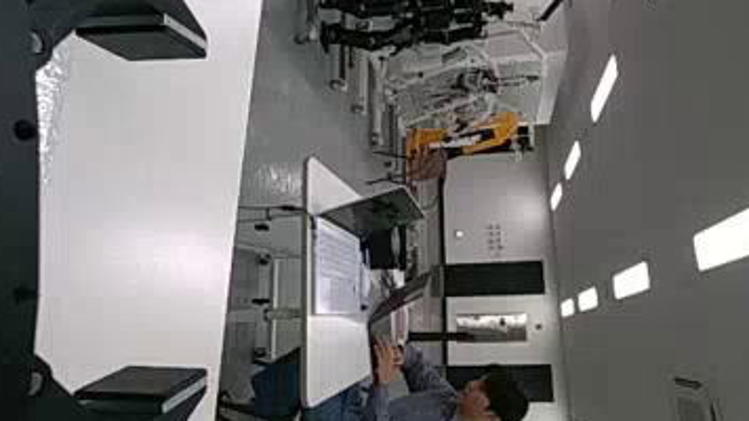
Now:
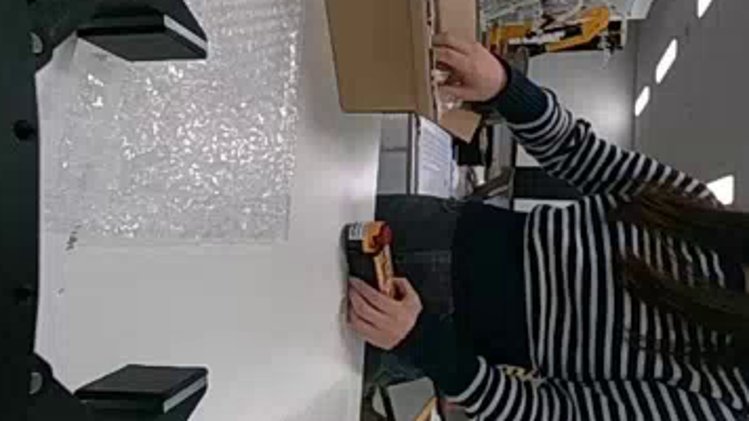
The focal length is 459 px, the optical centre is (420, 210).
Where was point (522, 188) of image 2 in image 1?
[455, 286]
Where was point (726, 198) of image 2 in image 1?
[644, 284]
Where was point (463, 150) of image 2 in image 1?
[376, 252]
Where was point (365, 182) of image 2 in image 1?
[203, 305]
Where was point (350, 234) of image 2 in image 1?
hidden
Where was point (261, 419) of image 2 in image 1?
out of view
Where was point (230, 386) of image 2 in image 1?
out of view
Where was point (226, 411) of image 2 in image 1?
out of view
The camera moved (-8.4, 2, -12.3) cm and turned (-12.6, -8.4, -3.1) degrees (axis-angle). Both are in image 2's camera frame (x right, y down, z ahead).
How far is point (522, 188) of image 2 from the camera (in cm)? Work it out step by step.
Match in image 1: (455, 286)
Lens distortion: small
Corrected for the turn = (455, 286) rotated by (12.6, 8.4, 3.1) degrees = (522, 188)
Parallax in x = 522 - 522 = 0 px, too small to triangulate
Depth ~ 795.1 cm
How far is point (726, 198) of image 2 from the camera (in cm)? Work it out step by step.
Match in image 1: (644, 284)
Lens distortion: small
Corrected for the turn = (644, 284) rotated by (12.6, 8.4, 3.1) degrees = (728, 199)
Parallax in x = 728 - 726 = 2 px, too small to triangulate
Depth ~ 410.0 cm
